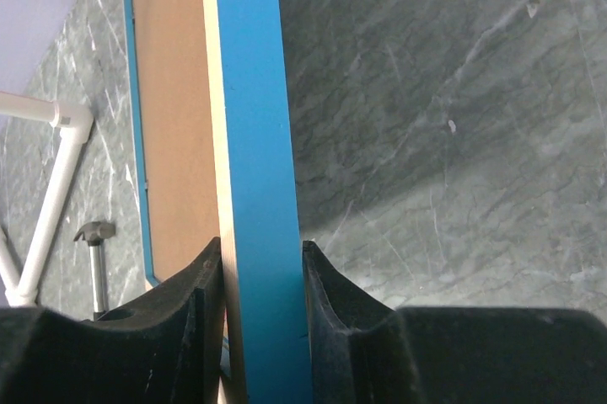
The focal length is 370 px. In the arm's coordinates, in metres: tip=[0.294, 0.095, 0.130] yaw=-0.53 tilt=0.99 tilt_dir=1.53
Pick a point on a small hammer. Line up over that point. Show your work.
Small hammer: pixel (94, 231)
Going straight down, the gripper lands at: (387, 221)
Gap right in the image ≈ -0.377 m
Gap up in the image ≈ -0.032 m
Image right, in the arm's axes = (cos(yaw), sin(yaw)) = (cos(-0.53), sin(-0.53)) = (0.863, -0.506)
Image up, in the arm's axes = (-sin(yaw), cos(yaw)) = (0.506, 0.863)
Move = gap right * image right + gap up * image up = -0.377 * (0.863, -0.506) + (-0.032) * (0.506, 0.863) = (-0.342, 0.163) m
New position = tip + move = (0.294, 0.095) + (-0.342, 0.163) = (-0.048, 0.258) m
Length of the move = sqrt((-0.342)^2 + 0.163^2) = 0.379 m
Lined up to begin with (within 0.02 m)? 0.379 >= 0.02, so no
